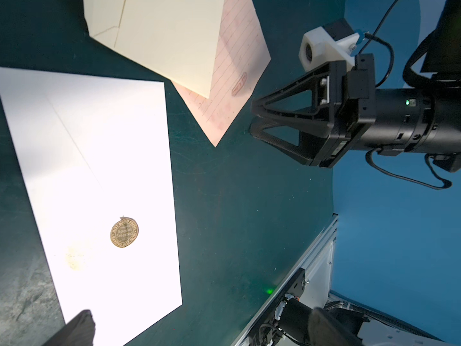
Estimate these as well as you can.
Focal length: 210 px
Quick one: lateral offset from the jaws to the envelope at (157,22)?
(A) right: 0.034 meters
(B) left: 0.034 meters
(B) left: 0.034 meters
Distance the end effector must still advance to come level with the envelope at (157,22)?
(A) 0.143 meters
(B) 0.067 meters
(A) 0.143 meters
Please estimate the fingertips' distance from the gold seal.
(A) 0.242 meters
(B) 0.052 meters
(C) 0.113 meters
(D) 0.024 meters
(C) 0.113 meters
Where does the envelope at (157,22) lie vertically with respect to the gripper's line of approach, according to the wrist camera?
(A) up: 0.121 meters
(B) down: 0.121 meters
(A) up: 0.121 meters
